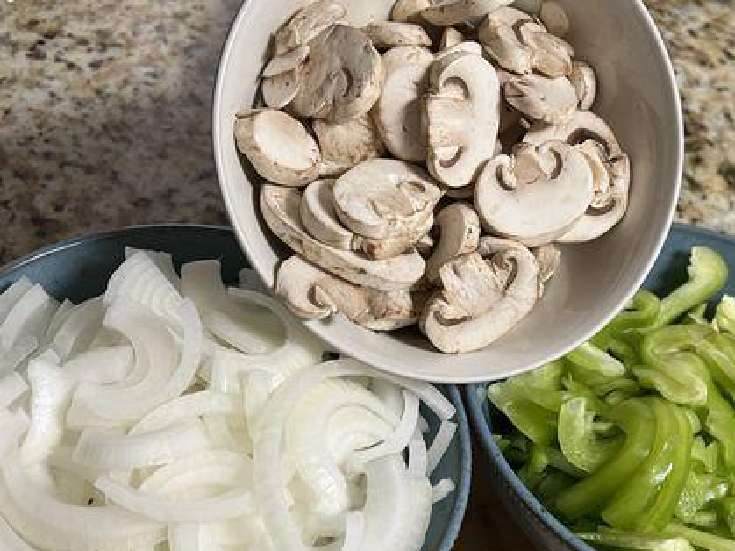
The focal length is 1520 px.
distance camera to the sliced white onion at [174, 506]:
467 millimetres
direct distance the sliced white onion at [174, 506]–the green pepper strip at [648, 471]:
162 millimetres
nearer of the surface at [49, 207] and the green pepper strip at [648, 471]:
the green pepper strip at [648, 471]
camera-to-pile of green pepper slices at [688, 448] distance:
532 millimetres
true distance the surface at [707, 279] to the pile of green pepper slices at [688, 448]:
92 millimetres
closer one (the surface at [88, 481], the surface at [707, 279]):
the surface at [88, 481]
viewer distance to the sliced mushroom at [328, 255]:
494 millimetres
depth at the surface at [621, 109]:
547 millimetres
